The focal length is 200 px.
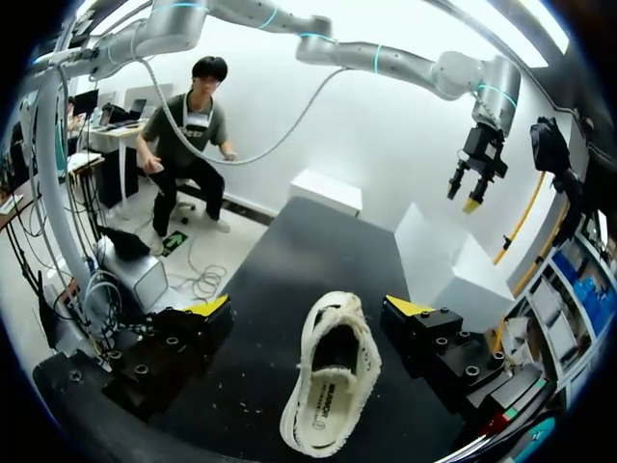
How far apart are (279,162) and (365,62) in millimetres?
1210

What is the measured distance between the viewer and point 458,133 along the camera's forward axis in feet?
3.570

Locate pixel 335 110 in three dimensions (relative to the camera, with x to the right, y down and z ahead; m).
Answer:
(0.182, -0.835, 1.262)

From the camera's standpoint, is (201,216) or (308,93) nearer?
(308,93)

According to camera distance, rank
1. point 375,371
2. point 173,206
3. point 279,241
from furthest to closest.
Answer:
1. point 173,206
2. point 279,241
3. point 375,371

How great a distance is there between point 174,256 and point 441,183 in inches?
78.76

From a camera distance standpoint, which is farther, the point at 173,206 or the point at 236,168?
the point at 236,168

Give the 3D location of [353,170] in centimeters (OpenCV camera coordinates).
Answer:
(31.8, -43.4, 144.6)

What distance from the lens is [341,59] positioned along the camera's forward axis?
16.10 inches

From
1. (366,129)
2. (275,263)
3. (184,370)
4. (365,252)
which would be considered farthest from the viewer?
(366,129)

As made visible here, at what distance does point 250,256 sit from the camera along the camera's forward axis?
40.6cm

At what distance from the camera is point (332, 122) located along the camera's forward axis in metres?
1.314

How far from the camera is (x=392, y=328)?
0.088 metres

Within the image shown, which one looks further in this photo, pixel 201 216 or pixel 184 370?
pixel 201 216

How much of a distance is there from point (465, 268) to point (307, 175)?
1135 mm

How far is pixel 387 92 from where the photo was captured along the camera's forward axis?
1111 mm

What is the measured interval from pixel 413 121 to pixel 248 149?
1.284m

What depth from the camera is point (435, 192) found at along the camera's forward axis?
134.4 cm

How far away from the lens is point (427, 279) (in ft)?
1.308

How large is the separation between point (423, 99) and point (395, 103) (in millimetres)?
220

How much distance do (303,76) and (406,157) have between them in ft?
3.120

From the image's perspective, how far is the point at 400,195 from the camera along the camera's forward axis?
144.2 cm

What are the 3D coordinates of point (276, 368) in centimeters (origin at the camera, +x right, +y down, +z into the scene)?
(-4.7, 19.3, 23.2)
